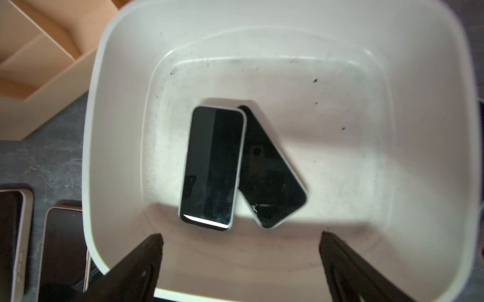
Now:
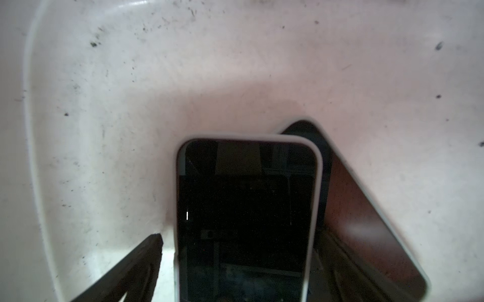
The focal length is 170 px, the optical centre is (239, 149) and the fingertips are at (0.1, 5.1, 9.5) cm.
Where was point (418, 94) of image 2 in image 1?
[305, 101]
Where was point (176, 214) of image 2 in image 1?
[190, 138]
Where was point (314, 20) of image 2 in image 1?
[256, 68]
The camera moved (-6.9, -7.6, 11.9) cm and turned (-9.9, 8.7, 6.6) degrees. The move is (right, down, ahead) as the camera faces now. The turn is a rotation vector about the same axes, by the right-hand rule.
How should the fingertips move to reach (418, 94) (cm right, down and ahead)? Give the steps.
Same point in image 1: (305, 101)
Lens distortion: small
With the camera's turn undone = (305, 101) rotated by (9.9, -8.7, -6.6) degrees = (273, 64)
Parallax in x = 273 − 418 = -145 px
Pixels from centre = 273 − 239 = 34 px
Depth = (focal length × move right − pixels from centre × move ahead) ÷ parallax = (170 × (-6.9) − 34 × 11.9) ÷ (-145) = (-1173 − 404.6) ÷ (-145) = -1577.6 ÷ (-145) = 10.9 cm
Right of the camera ≈ 11.6 cm
Down from the camera ≈ -3.3 cm
Offset = (right, down, depth) − fingertips = (11.6, -3.3, 10.9) − (0.1, 5.1, 9.5) = (11.5, -8.4, 1.4) cm
Would closing now pinch that exact spot? no
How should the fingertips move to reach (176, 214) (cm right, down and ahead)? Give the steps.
Same point in image 1: (190, 138)
Lens distortion: small
With the camera's turn undone = (190, 138) rotated by (9.9, -8.7, -6.6) degrees = (156, 114)
Parallax in y = 114 − 214 = -100 px
Pixels from centre = 114 − 149 = -35 px
Depth = (focal length × move down − pixels from centre × move ahead) ÷ parallax = (170 × (-7.6) − (-35) × 11.9) ÷ (-100) = (-1292 − (-416.5)) ÷ (-100) = -875.5 ÷ (-100) = 8.8 cm
Right of the camera = (x − centre x) × depth ÷ focal length = (176 − 239) × 8.8 ÷ 170 = -3.3 cm
Down from the camera = (y − centre y) × depth ÷ focal length = (214 − 149) × 8.8 ÷ 170 = 3.4 cm
Offset = (right, down, depth) − fingertips = (-3.3, 3.4, 8.8) − (0.1, 5.1, 9.5) = (-3.4, -1.7, -0.7) cm
Would closing now pinch that exact spot? no
